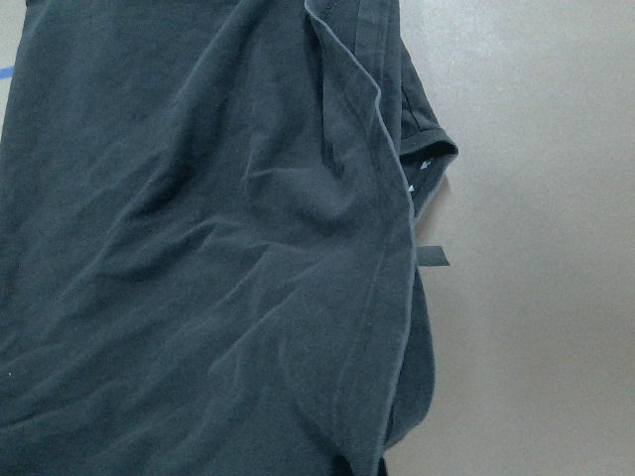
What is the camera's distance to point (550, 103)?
322 millimetres

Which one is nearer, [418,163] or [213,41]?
[418,163]

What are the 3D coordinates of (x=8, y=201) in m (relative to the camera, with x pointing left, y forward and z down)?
(0.245, 0.360, -0.027)

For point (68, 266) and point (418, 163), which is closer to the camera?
point (418, 163)

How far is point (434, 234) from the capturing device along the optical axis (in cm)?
31.6

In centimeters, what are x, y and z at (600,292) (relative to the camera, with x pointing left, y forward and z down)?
(-18.1, 29.4, 3.6)

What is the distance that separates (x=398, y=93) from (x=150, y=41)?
0.202 meters

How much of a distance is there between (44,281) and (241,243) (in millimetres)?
154

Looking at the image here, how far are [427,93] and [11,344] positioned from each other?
354 mm

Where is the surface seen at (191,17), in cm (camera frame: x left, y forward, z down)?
(10.0, 36.1, -17.3)

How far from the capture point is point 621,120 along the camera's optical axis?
313 millimetres

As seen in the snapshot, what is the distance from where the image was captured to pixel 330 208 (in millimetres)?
301

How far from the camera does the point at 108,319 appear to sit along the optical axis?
0.321 meters

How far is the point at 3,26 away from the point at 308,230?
34.2cm

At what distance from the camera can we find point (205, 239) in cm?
32.3

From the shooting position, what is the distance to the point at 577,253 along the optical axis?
0.985 feet

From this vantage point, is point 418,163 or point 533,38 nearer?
point 418,163

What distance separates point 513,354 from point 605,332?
0.058 metres

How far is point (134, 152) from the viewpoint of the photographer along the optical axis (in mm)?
349

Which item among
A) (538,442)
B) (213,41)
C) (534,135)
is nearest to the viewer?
(538,442)

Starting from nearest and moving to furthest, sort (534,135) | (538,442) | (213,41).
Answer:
1. (538,442)
2. (534,135)
3. (213,41)

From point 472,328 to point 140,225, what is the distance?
24.3 cm

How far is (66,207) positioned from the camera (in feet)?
1.146
